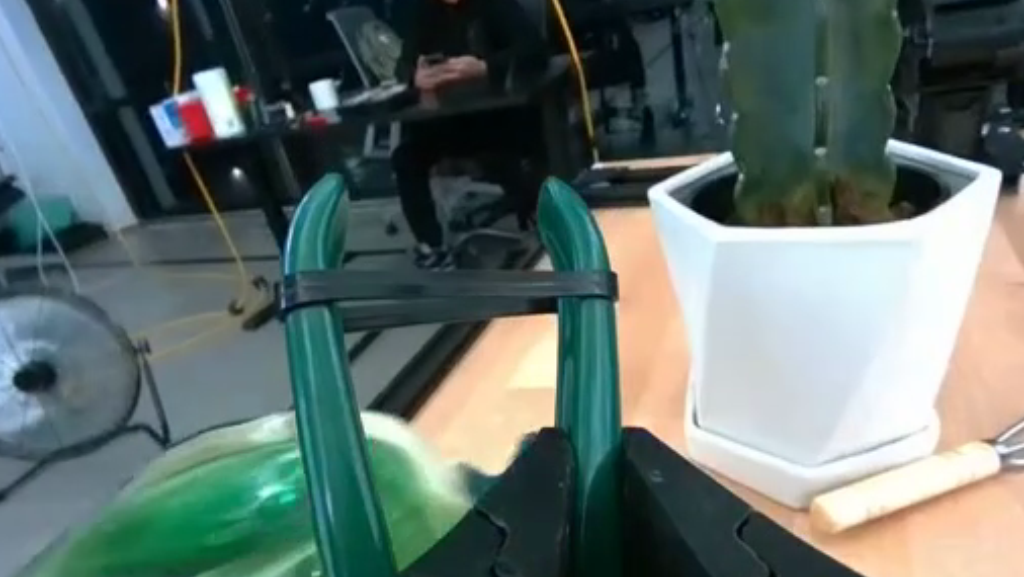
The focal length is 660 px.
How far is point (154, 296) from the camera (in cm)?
326.5
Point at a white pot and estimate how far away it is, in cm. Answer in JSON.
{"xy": [820, 306], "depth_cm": 26.2}
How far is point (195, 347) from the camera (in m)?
2.648
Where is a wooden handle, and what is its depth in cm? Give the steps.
Position in the image: (897, 488)
Edge pixels: (812, 519), (997, 453)
Apparent size = sqrt((997 - 812)^2 + (519 - 453)^2) = 196 px
Actual size ≈ 9.4 cm
Distance from the camera = focal length * actual size / apparent size = 660 * 9.4 / 196 = 31.7 cm
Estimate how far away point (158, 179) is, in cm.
422.3
